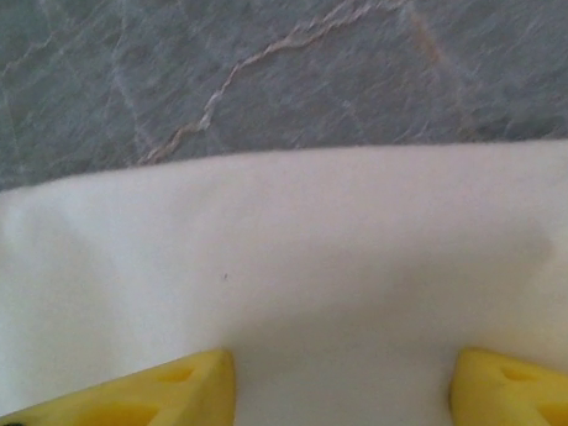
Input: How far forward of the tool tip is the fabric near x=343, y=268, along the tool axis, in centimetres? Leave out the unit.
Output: 1.4
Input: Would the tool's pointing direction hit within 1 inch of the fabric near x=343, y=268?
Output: yep
